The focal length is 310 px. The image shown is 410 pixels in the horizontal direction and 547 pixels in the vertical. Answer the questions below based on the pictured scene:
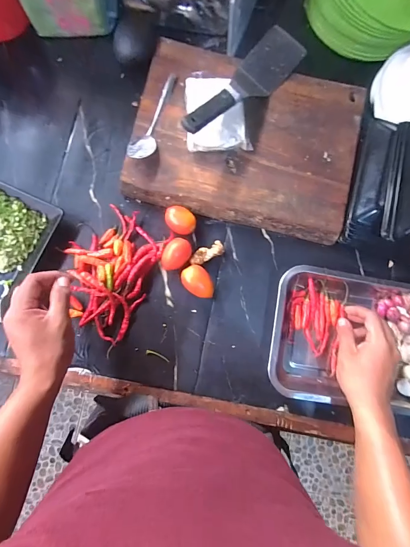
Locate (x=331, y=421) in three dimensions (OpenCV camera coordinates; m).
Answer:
(0.206, 0.242, 0.499)

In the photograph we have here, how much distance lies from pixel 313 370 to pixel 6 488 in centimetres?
43.5

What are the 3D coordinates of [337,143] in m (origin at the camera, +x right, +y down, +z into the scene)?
(0.227, -0.221, 0.522)

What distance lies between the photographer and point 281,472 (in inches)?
11.92

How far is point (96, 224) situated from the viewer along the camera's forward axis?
0.500 m

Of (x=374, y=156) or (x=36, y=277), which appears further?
(x=374, y=156)

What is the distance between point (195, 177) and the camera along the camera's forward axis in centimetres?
50.2

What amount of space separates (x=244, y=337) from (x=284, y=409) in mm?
131

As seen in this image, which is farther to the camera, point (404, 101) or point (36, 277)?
point (404, 101)

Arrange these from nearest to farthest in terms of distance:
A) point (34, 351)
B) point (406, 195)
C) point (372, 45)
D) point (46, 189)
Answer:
point (34, 351) → point (406, 195) → point (46, 189) → point (372, 45)

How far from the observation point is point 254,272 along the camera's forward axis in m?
0.518

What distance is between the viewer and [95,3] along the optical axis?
0.494m

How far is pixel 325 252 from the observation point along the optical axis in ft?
1.799

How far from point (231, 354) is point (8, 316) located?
0.319 meters

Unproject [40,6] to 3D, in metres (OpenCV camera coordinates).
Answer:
(-0.264, -0.429, 0.491)

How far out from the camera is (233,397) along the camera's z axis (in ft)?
1.620

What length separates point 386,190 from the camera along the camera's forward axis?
47.4 centimetres

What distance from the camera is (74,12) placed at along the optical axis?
498mm

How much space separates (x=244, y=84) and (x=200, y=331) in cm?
41.4

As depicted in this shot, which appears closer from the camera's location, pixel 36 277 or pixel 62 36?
pixel 36 277

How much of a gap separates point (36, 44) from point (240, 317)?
601 millimetres

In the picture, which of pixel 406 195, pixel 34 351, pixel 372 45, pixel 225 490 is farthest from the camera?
pixel 372 45

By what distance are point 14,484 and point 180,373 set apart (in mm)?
241
